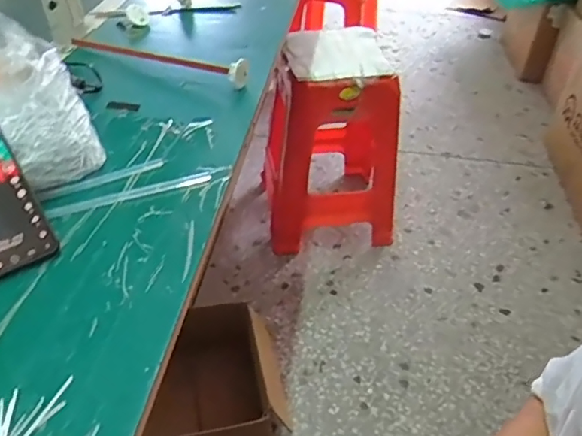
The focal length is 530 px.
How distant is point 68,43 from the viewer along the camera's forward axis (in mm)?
812

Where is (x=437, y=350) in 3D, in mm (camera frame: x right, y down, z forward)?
(362, 329, 1304)

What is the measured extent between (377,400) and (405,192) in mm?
817

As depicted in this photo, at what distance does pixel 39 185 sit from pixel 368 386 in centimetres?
92.4

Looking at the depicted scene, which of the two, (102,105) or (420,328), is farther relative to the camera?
(420,328)

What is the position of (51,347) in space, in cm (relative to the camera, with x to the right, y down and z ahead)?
(-18.5, 10.0, 40.8)

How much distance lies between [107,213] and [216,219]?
113mm

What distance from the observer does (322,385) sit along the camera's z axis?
122.1 centimetres

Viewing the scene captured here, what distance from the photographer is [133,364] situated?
0.40 m

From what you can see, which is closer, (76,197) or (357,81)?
(76,197)

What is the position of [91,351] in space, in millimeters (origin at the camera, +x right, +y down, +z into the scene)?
(-154, 103, 407)

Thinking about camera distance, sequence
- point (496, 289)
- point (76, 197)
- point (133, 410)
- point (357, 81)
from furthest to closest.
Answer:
point (496, 289) → point (357, 81) → point (76, 197) → point (133, 410)

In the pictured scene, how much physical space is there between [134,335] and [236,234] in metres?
1.22

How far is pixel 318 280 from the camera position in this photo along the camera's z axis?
4.843ft

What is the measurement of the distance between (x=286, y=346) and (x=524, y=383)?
0.57m

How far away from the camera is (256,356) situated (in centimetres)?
121.9

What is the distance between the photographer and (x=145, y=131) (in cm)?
63.4

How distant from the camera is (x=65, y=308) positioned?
43.8 centimetres

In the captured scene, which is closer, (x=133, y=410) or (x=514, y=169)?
(x=133, y=410)

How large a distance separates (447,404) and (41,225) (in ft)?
3.36

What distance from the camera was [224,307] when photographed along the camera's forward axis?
1212 millimetres

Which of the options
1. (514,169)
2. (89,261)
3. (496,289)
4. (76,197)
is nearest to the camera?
(89,261)

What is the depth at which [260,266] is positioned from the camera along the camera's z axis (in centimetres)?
155.7
